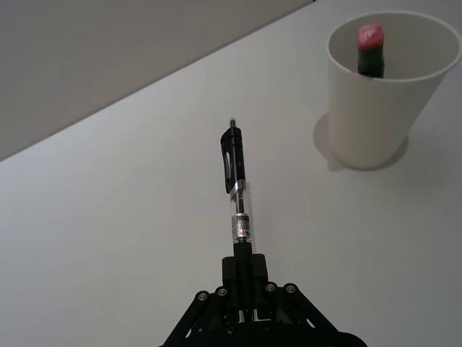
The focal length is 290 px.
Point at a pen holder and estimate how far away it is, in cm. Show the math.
Location: (374, 112)
Edges: (327, 46), (420, 111)
Apparent size = sqrt((420 - 327)**2 + (111 - 46)**2) = 113 px
True size ~ 8.4 cm
Depth = focal length * true size / apparent size = 290 * 8.4 / 113 = 21.6 cm
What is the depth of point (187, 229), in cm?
27.0
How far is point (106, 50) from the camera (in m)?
0.350
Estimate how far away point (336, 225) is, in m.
0.248
